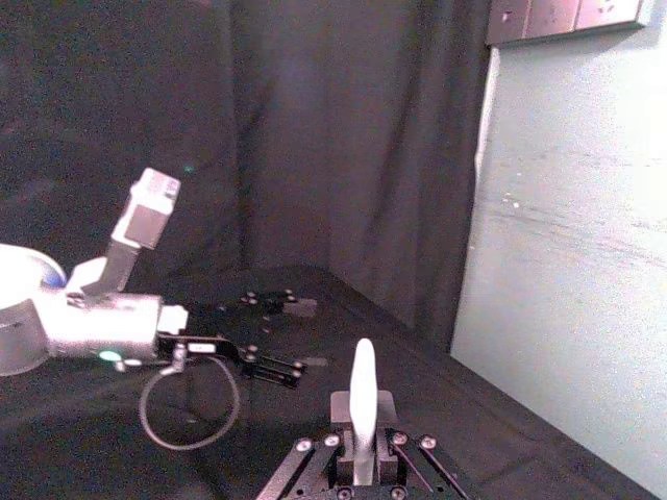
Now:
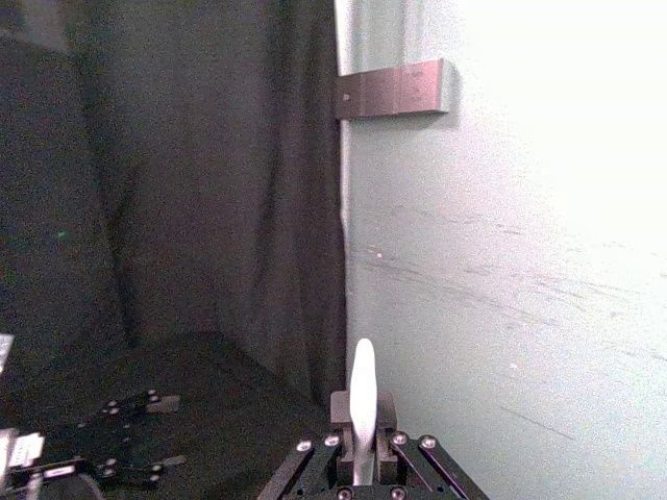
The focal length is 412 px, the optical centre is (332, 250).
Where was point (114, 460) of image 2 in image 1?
[255, 348]
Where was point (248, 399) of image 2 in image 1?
[365, 333]
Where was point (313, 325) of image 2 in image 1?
[426, 277]
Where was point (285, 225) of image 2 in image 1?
[411, 163]
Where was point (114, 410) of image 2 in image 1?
[253, 301]
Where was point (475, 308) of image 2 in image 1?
[641, 272]
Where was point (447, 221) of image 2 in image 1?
[618, 164]
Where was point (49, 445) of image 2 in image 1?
[192, 320]
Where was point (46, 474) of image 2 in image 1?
[189, 347]
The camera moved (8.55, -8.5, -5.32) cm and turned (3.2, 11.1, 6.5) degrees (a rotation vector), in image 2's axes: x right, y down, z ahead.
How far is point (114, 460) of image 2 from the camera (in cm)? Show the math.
Same point in image 1: (255, 348)
Lens distortion: small
With the camera's turn undone = (255, 348) rotated by (-3.2, -11.1, -6.5) degrees = (180, 392)
Parallax in y = 392 − 460 = -68 px
Pixels from centre = 392 − 250 = 142 px
Depth = (focal length × move down − pixels from centre × move ahead) / parallax = (412 × (-8.5) − 142 × (-5.32)) / (-68) = (-3502 − (-755.44)) / (-68) = -2746.56 / (-68) = 40.4 cm
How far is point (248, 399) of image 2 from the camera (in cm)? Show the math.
Same point in image 1: (365, 333)
Lens distortion: small
With the camera's turn undone = (365, 333) rotated by (-3.2, -11.1, -6.5) degrees = (296, 358)
Parallax in x = 296 − 248 = 48 px
Pixels from centre = 296 − 332 = -36 px
Depth = (focal length × move right − pixels from centre × move ahead) / parallax = (412 × 8.55 − (-36) × (-5.32)) / 48 = (3522.6 − 191.52) / 48 = 3331.08 / 48 = 69.4 cm
